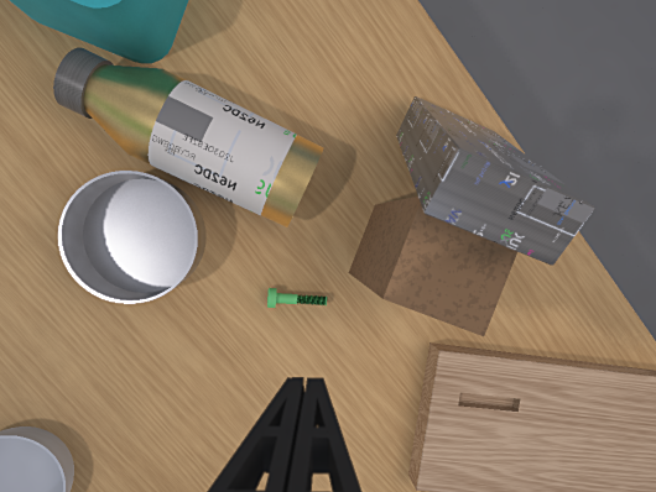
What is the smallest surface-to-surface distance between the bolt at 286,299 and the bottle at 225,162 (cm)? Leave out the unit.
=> 3.7
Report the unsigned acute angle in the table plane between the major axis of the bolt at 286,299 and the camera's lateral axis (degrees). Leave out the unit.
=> 4
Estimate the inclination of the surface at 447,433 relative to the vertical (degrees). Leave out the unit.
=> 90
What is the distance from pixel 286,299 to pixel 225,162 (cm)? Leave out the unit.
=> 8.5
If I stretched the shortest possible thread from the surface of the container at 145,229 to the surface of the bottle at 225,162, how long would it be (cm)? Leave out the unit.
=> 0.4
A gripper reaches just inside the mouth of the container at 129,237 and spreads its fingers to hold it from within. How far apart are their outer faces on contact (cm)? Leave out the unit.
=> 6.3
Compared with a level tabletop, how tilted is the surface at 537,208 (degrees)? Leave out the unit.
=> 25
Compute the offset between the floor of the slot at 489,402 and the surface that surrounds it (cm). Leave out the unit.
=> 0.7
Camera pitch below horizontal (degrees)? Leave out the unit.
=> 83
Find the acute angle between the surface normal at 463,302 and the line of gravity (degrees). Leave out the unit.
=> 0
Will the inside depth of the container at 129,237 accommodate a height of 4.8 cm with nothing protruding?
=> No.
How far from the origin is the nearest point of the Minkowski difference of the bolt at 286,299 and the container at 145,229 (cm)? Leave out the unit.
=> 4.1
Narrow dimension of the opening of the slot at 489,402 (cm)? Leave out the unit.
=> 0.8
